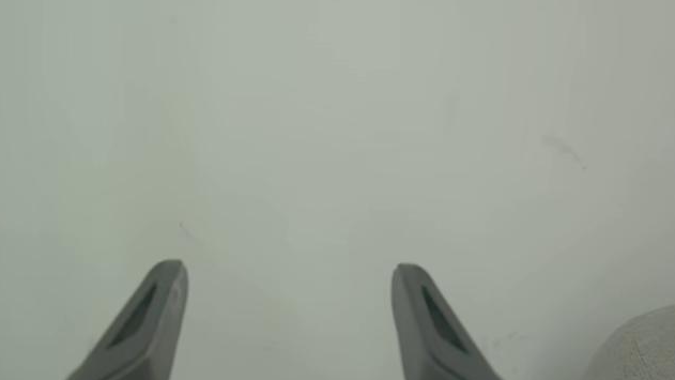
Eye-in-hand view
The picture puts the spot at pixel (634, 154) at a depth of 0.52 m.
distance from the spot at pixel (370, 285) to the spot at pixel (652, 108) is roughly 0.33 m
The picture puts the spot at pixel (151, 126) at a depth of 0.60 m.
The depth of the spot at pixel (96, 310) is 0.70 m.
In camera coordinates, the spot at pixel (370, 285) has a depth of 0.62 m.
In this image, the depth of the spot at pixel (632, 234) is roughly 0.55 m.
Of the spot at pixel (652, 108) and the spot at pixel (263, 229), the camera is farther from the spot at pixel (263, 229).
